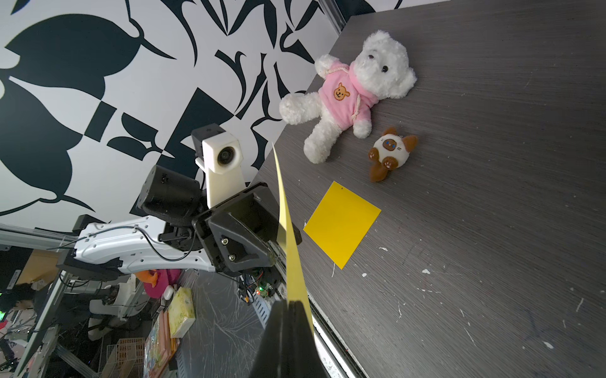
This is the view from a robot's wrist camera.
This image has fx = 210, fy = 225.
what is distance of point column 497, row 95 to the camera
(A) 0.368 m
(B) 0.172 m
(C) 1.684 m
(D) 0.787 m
(A) 0.368 m
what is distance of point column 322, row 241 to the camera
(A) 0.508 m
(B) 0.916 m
(A) 0.508 m
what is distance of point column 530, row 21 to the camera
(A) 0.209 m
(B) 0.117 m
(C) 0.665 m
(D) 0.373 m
(D) 0.373 m
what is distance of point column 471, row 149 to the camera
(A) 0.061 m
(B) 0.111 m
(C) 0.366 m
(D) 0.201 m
(C) 0.366 m
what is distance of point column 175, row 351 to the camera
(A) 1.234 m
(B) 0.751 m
(B) 0.751 m
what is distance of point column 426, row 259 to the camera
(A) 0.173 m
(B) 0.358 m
(B) 0.358 m
